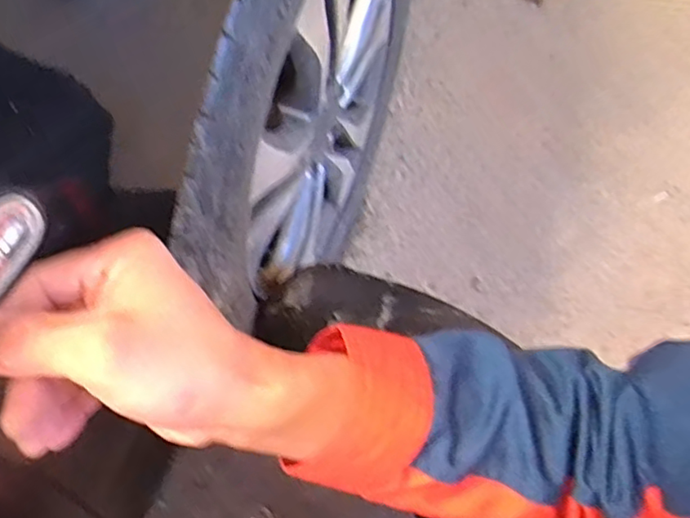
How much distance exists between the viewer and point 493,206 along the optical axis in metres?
1.08

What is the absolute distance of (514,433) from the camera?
0.34 metres

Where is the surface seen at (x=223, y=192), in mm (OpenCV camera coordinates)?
(-98, -53, 477)

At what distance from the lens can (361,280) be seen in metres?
0.67

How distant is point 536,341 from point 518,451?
66.3 centimetres

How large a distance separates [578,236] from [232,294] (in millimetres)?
701

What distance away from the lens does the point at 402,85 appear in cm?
118.5

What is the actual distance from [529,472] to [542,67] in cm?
103.7

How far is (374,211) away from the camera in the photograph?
3.482ft

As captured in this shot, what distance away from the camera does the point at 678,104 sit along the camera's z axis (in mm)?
1177

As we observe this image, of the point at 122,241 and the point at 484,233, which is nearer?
the point at 122,241

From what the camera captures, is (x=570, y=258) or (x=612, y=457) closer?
(x=612, y=457)

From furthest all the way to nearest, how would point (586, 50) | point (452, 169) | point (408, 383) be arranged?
point (586, 50), point (452, 169), point (408, 383)

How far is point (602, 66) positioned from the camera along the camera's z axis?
120.2cm

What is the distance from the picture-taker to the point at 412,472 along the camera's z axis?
329 mm

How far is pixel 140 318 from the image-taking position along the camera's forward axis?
239 millimetres

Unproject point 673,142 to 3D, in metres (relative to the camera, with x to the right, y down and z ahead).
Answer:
(0.562, -0.200, 1.121)

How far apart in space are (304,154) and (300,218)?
3.70 inches

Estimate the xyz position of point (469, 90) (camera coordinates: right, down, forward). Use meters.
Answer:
(0.232, -0.322, 1.196)

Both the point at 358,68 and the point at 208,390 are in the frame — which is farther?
the point at 358,68

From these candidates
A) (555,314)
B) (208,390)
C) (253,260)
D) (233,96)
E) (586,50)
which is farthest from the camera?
(586,50)

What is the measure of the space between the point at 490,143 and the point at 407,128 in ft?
0.50

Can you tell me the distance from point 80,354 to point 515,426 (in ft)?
0.78
